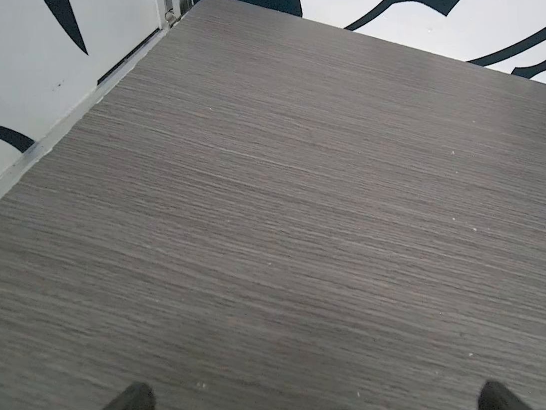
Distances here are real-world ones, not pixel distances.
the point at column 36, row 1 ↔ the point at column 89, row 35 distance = 0.057 m
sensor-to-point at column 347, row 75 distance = 0.331 m
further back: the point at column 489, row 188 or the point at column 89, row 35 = The point at column 89, row 35
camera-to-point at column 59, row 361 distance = 0.159 m
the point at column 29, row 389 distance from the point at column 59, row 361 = 0.013 m
